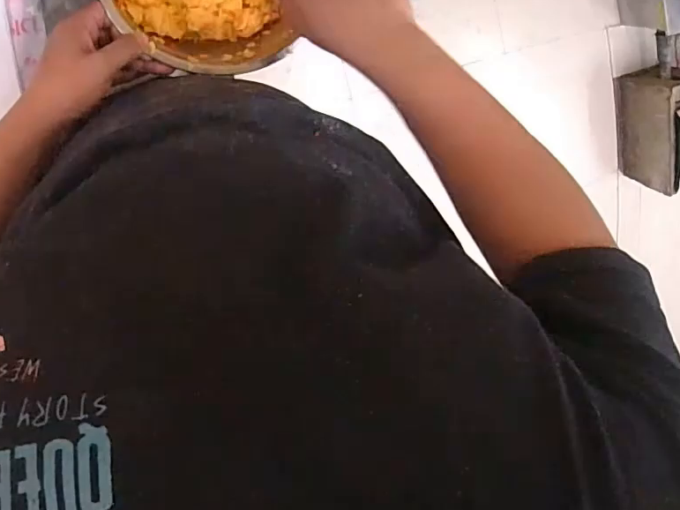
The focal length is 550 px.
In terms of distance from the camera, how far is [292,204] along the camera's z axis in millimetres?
254

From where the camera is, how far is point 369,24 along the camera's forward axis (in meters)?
0.353

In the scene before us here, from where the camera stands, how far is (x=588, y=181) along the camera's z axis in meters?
2.017

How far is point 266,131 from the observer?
281mm

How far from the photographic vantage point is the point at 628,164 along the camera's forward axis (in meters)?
2.096

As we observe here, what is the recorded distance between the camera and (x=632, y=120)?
194.0cm

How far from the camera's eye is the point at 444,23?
155.8cm

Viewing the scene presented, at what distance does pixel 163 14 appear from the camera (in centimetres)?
42.8

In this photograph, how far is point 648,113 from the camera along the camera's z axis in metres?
1.860
